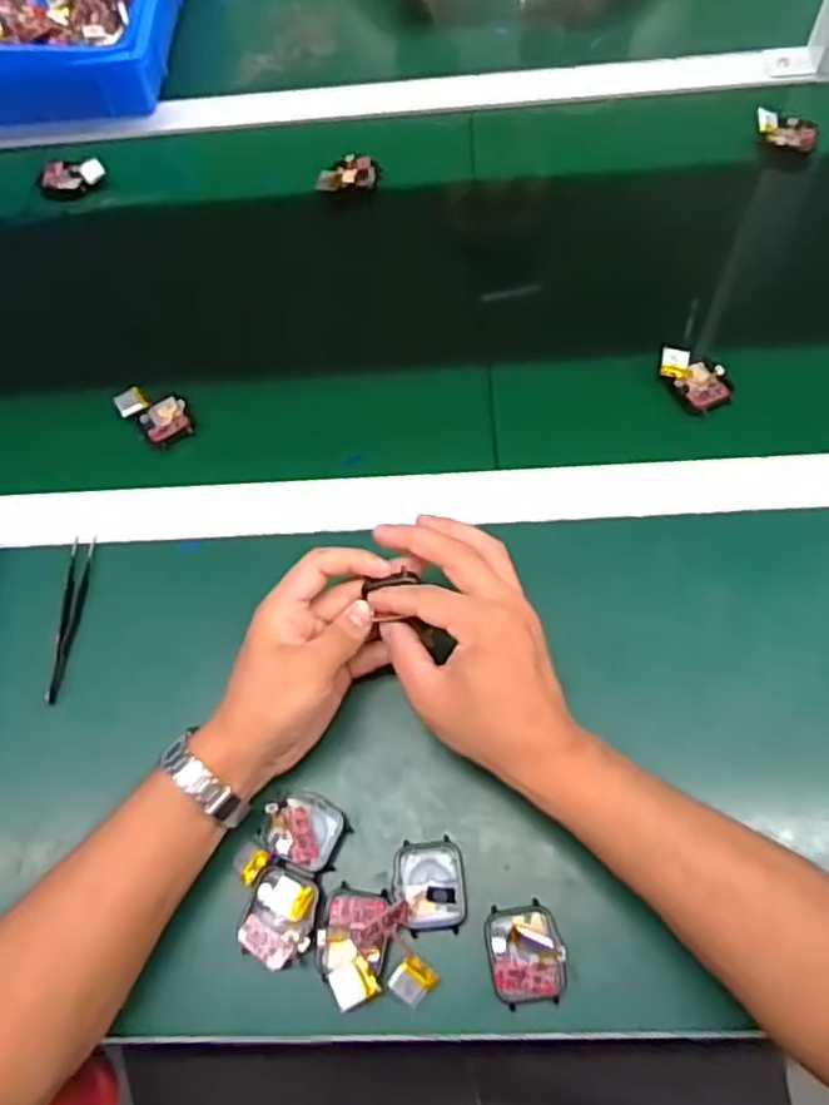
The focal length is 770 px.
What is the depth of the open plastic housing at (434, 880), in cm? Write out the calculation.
Opposite edges: (431, 841), (430, 931)
Real span parallel to the image plane ~ 5.0 cm
Apparent span = sqrt((431 - 430)**2 + (931 - 841)**2) = 90 px
Distance from the camera = focal length * real span / apparent span = 770 * 5.0 / 90 = 42.8 cm
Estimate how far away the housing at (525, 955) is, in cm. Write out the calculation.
Opposite edges: (535, 901), (534, 1002)
Real span parallel to the image plane ~ 5.4 cm
Apparent span = sqrt((535 - 534)**2 + (1002 - 901)**2) = 101 px
Distance from the camera = focal length * real span / apparent span = 770 * 5.4 / 101 = 41.2 cm
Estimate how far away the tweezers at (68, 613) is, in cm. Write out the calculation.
Opposite edges: (82, 544), (55, 703)
Real span parallel to the image plane ~ 10.8 cm
Apparent span = sqrt((82 - 55)**2 + (703 - 544)**2) = 161 px
Distance from the camera = focal length * real span / apparent span = 770 * 10.8 / 161 = 51.7 cm
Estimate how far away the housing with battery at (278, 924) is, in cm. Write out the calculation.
Opposite edges: (302, 873), (265, 968)
Real span parallel to the image plane ~ 5.7 cm
Apparent span = sqrt((302 - 265)**2 + (968 - 873)**2) = 102 px
Distance from the camera = focal length * real span / apparent span = 770 * 5.7 / 102 = 43.0 cm
